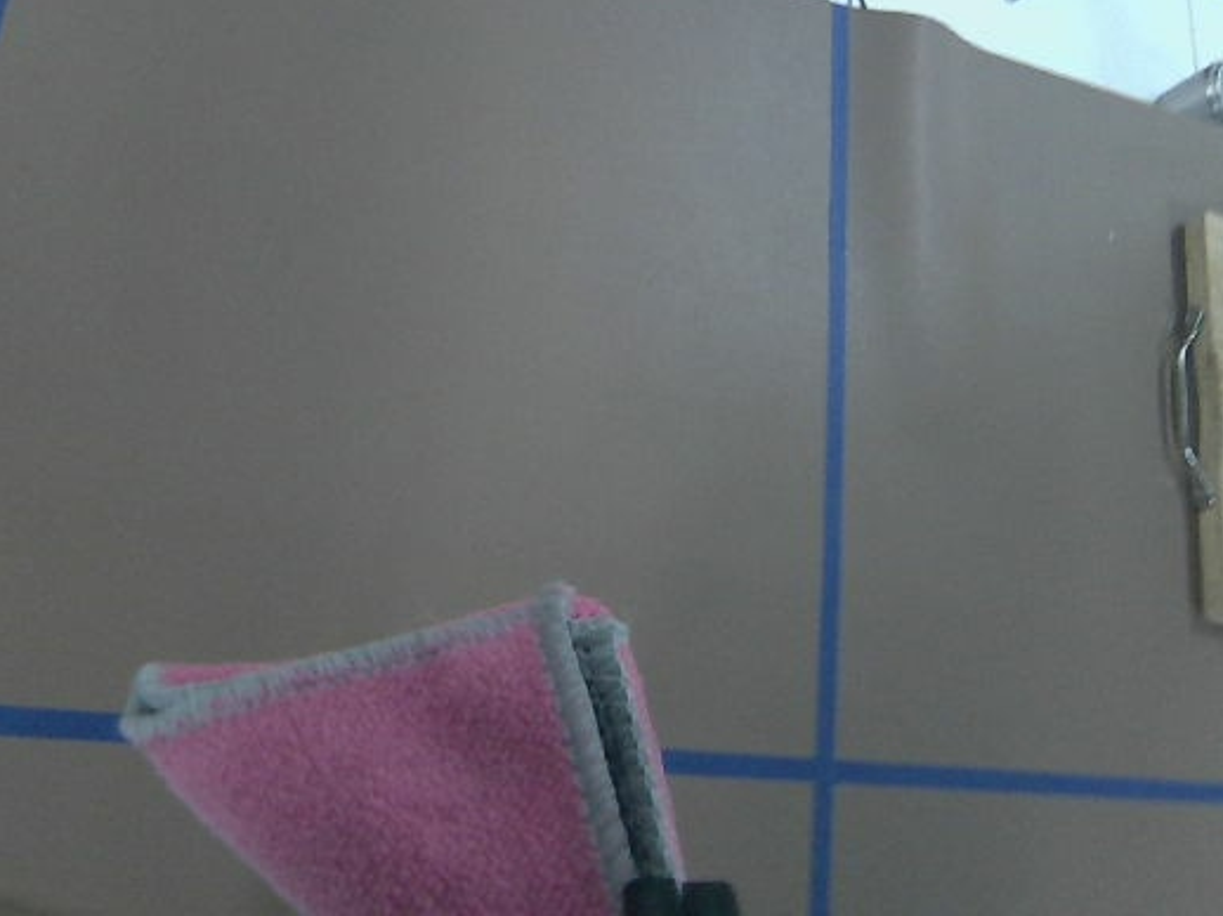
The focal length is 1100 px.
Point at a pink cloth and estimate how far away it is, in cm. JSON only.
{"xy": [454, 768], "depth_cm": 16.9}
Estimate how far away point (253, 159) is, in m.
0.482
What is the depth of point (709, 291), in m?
0.552
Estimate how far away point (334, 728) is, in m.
0.169
